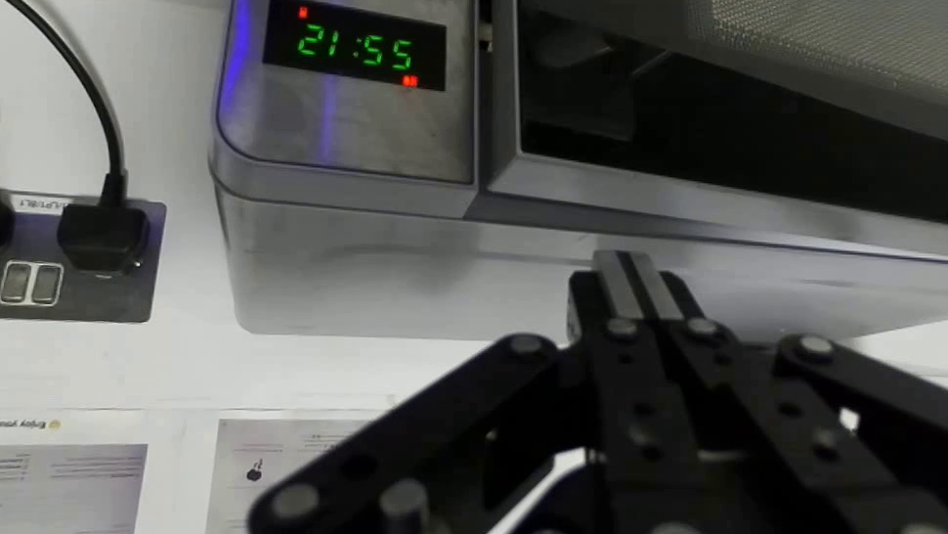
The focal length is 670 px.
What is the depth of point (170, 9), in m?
0.52
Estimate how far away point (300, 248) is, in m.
0.25
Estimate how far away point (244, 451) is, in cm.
44.2
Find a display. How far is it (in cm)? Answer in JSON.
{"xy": [324, 37], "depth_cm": 20.4}
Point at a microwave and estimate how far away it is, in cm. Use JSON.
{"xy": [750, 69], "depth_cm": 23.4}
